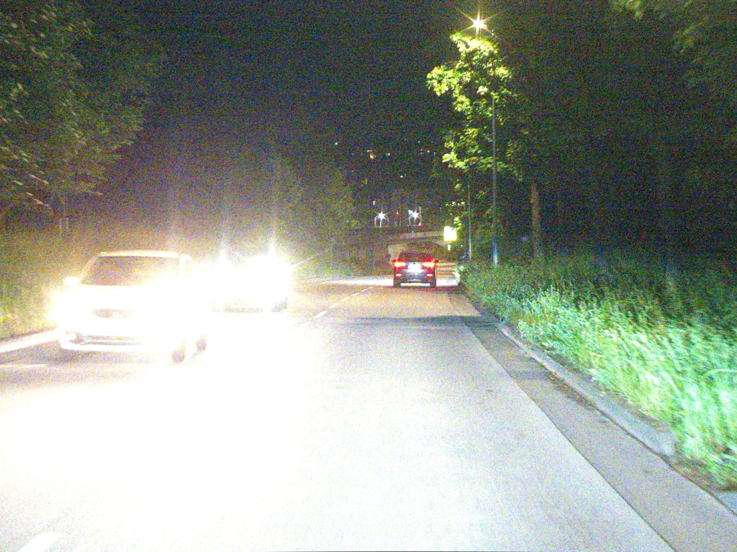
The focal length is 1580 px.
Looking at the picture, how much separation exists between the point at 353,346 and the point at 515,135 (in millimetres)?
27497

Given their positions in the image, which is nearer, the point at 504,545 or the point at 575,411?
the point at 504,545

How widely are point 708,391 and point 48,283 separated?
19.9 meters

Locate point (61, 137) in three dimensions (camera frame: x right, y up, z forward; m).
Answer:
(-5.94, 2.65, 30.60)

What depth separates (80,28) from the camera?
29.3 metres

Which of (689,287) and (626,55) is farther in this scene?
(689,287)

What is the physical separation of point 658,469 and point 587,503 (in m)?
1.61

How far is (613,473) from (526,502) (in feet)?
4.84

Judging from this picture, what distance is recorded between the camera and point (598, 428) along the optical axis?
44.8 ft

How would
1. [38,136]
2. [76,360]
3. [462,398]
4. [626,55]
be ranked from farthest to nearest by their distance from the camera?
1. [38,136]
2. [626,55]
3. [76,360]
4. [462,398]

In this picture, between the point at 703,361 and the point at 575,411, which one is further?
the point at 575,411

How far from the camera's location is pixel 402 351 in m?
23.7

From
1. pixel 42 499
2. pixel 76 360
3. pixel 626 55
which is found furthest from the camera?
pixel 626 55

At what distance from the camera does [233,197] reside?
6923cm

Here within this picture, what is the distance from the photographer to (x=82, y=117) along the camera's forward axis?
3050 cm

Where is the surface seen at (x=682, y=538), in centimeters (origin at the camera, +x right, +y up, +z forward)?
(169, -140, 844)

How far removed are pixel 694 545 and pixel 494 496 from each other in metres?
1.95

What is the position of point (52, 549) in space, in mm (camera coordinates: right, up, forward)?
(-1599, -1379, 8024)

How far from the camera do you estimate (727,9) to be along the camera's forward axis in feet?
52.0

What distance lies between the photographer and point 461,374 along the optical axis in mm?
19451

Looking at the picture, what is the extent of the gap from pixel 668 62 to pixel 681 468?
15651 mm

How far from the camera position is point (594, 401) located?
52.6 feet

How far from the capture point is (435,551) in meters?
8.07
